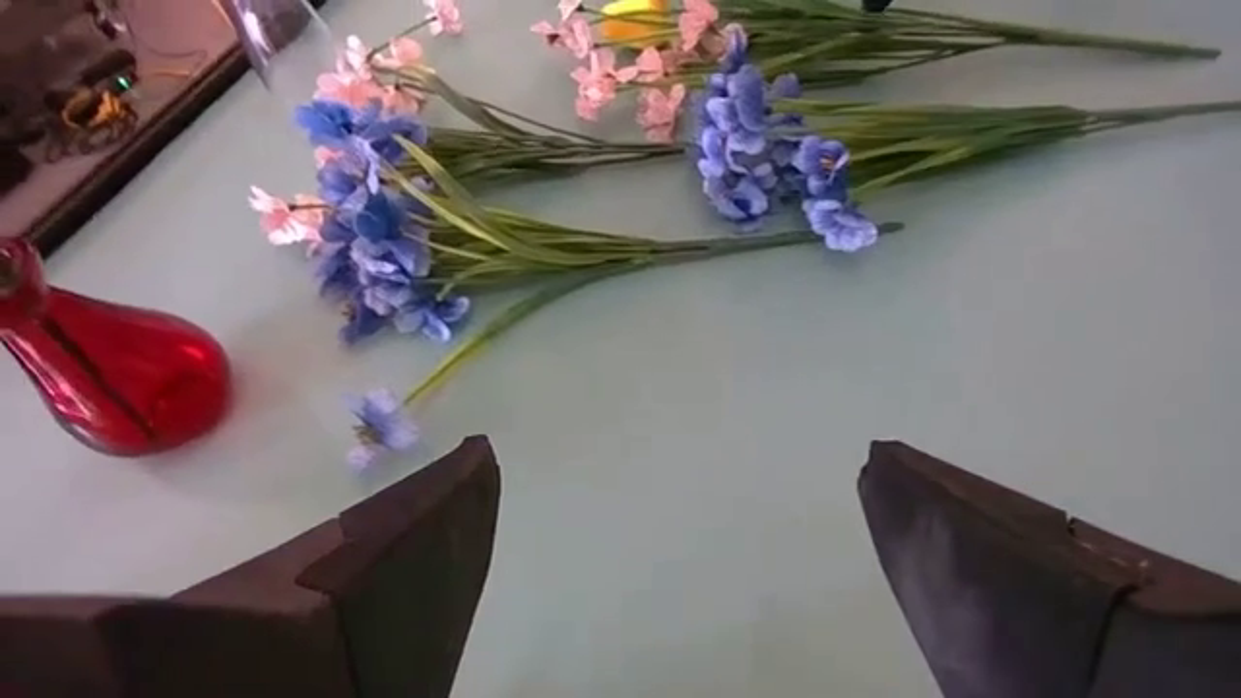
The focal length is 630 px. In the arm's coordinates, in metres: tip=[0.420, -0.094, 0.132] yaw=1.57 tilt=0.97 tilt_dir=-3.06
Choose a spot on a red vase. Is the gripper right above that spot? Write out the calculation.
Red vase: pixel (127, 367)
Going straight down, the gripper lands at: (702, 630)
Offset right in the image: about -0.237 m
Offset up in the image: about 0.102 m
Image right, in the arm's axes = (cos(yaw), sin(yaw)) = (cos(1.57), sin(1.57)) = (0.001, 1.000)
Image up, in the arm's axes = (-sin(yaw), cos(yaw)) = (-1.000, 0.001)
Move = offset right * image right + offset up * image up = -0.237 * (0.001, 1.000) + 0.102 * (-1.000, 0.001) = (-0.102, -0.237) m
Goal = tip + move = (0.420, -0.094) + (-0.102, -0.237) = (0.318, -0.331) m
Distance to move = sqrt((-0.102)^2 + (-0.237)^2) = 0.258 m
Lined up (within 0.02 m)? 0.258 >= 0.02, so no
